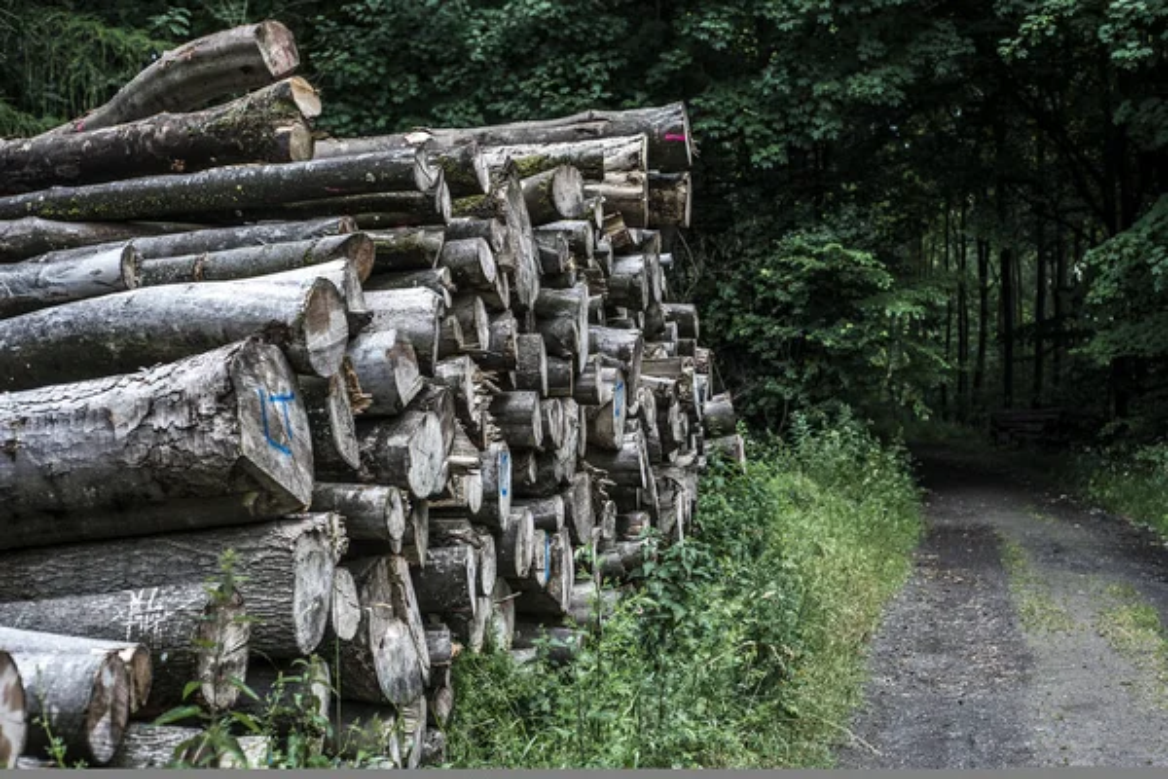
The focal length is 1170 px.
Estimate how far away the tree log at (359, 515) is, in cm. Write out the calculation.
Opposite edges: (311, 511), (408, 511)
Physical size: about 37.8 cm
Apparent size = 408 - 311 = 97 px
Depth = focal length * physical size / apparent size = 1170 * 37.8 / 97 = 455.9 cm
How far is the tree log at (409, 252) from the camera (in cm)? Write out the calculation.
Opposite edges: (374, 249), (444, 244)
Physical size: about 34.8 cm
Apparent size = sqrt((444 - 374)^2 + (249 - 244)^2) = 70 px
Depth = focal length * physical size / apparent size = 1170 * 34.8 / 70 = 581.7 cm
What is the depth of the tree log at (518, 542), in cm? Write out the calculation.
Opposite edges: (518, 506), (514, 579)
Physical size: about 38.6 cm
Apparent size = sqrt((518 - 514)^2 + (579 - 506)^2) = 73 px
Depth = focal length * physical size / apparent size = 1170 * 38.6 / 73 = 618.7 cm
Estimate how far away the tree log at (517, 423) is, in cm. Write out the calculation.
Opposite edges: (517, 390), (517, 449)
Physical size: about 32.3 cm
Apparent size = 449 - 390 = 59 px
Depth = focal length * physical size / apparent size = 1170 * 32.3 / 59 = 640.5 cm
